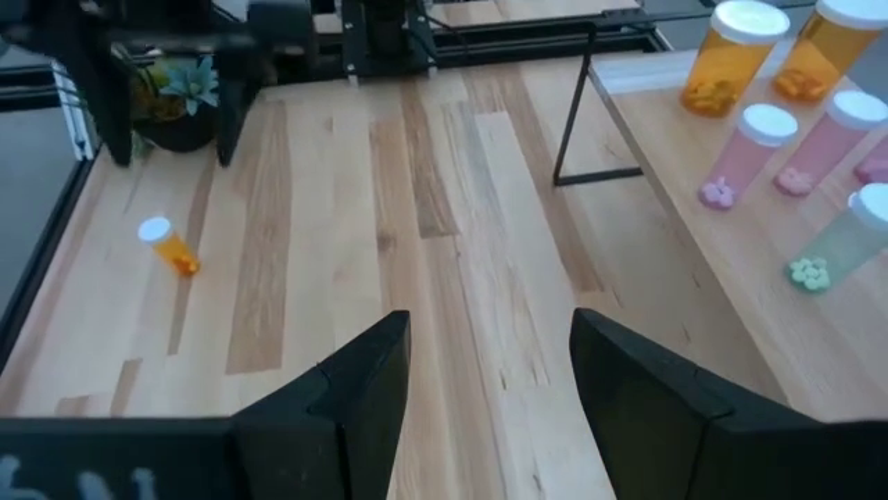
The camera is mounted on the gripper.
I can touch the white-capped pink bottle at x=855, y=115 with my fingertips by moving 205 mm to the right, 40 mm up and 153 mm forward.
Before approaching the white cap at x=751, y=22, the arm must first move 181 mm to the right and 93 mm up.
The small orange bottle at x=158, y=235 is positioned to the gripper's left.
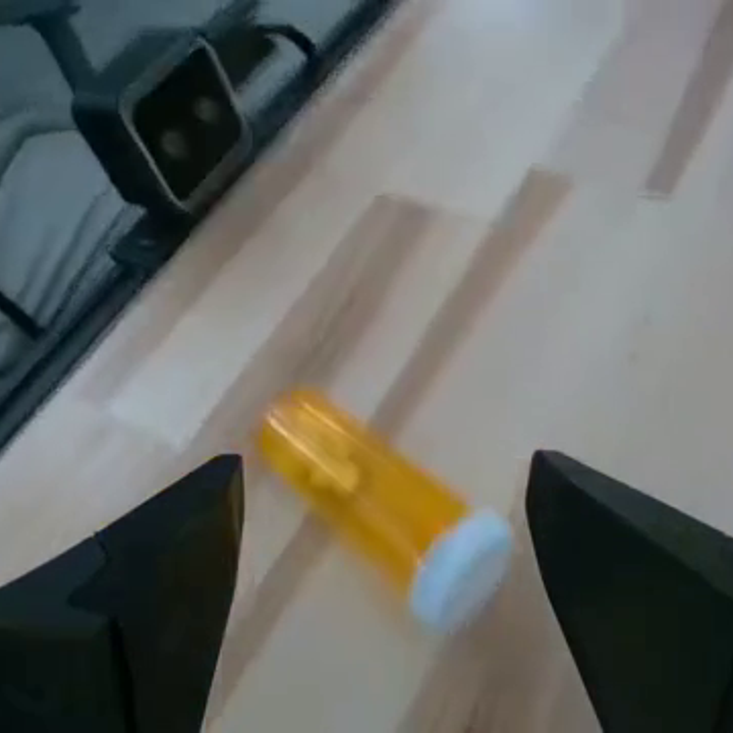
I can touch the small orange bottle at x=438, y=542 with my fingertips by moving 11 mm to the right, 22 mm down and 15 mm forward.
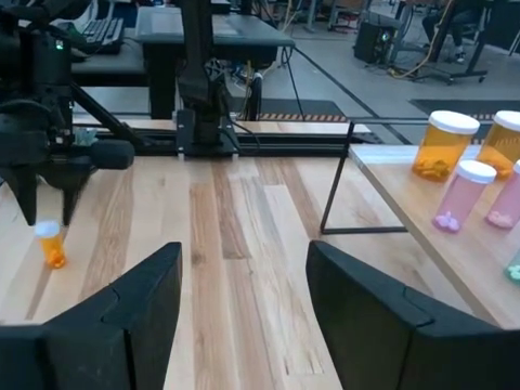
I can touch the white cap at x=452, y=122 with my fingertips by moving 235 mm to the right, 1 mm up and 268 mm forward.
